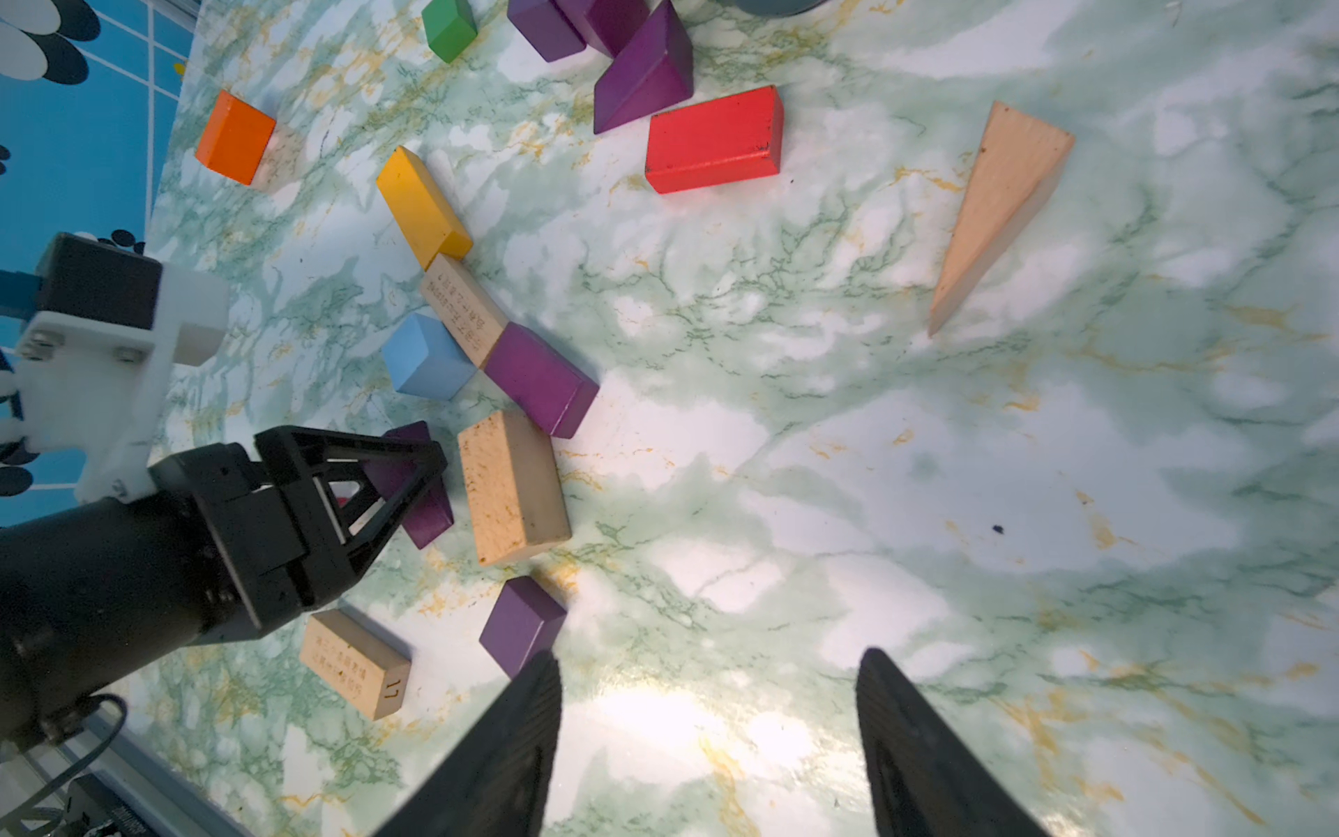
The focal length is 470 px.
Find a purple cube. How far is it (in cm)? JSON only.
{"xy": [527, 617], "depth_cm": 20.5}
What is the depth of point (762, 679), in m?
0.175
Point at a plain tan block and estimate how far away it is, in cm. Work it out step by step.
Location: (509, 466)
Edges: (496, 413), (527, 557)
Apparent size = √((527 - 496)² + (557 - 413)²) = 147 px
Real size ≈ 6.1 cm
Depth = focal length × real size / apparent size = 470 × 6.1 / 147 = 19.5 cm
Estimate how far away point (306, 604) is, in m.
0.179
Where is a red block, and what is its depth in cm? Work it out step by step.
Location: (713, 144)
Edges: (647, 151), (782, 129)
Apparent size = √((782 - 647)² + (151 - 129)²) = 137 px
Real size ≈ 6.1 cm
Depth = focal length × real size / apparent size = 470 × 6.1 / 137 = 20.9 cm
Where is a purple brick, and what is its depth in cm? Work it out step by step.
Location: (541, 381)
Edges: (519, 405), (560, 355)
Apparent size = √((560 - 519)² + (405 - 355)²) = 65 px
Real size ≈ 3.1 cm
Depth = focal length × real size / apparent size = 470 × 3.1 / 65 = 22.4 cm
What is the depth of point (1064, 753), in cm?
13.9
